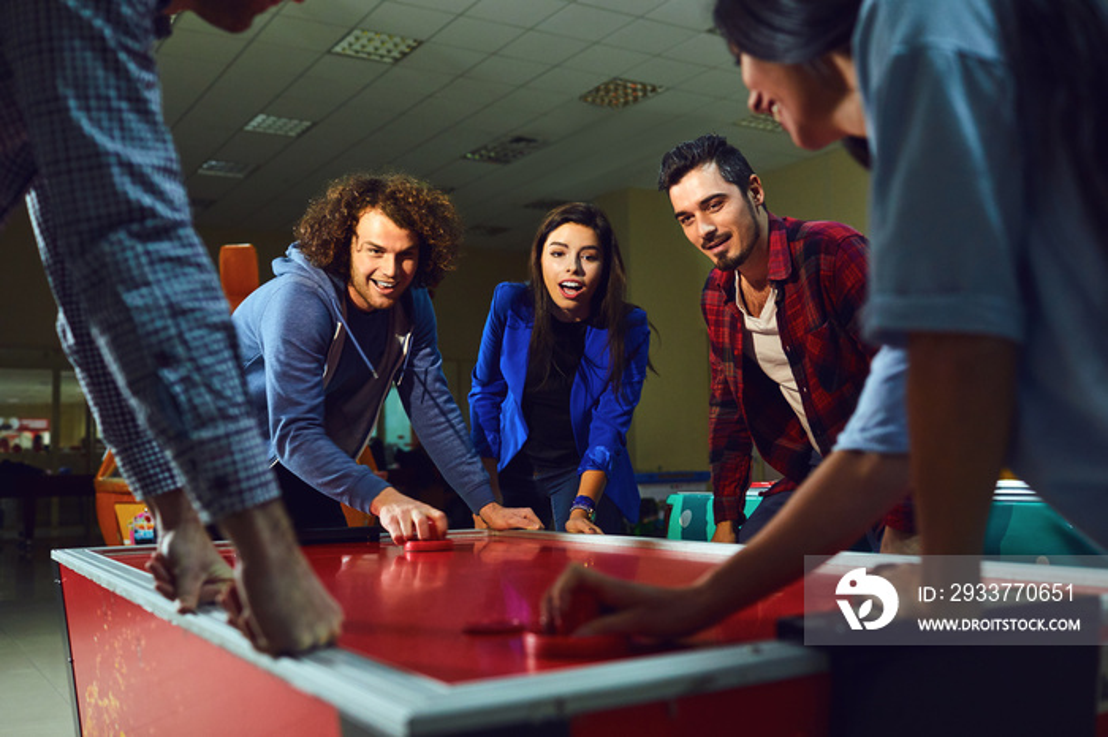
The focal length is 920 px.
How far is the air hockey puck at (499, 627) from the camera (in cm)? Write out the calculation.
Edge pixels: (462, 629), (528, 626)
Physical span ≈ 6.2 cm
Apparent span = √((528 - 462)² + (629 - 626)²) = 66 px
Distance from the camera = focal length · physical span / apparent span = 920 · 6.2 / 66 = 86.4 cm
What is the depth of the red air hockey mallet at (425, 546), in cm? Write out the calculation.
Edge pixels: (403, 546), (453, 544)
Physical span ≈ 9.6 cm
Apparent span = √((453 - 403)² + (546 - 544)²) = 50 px
Distance from the camera = focal length · physical span / apparent span = 920 · 9.6 / 50 = 176.6 cm
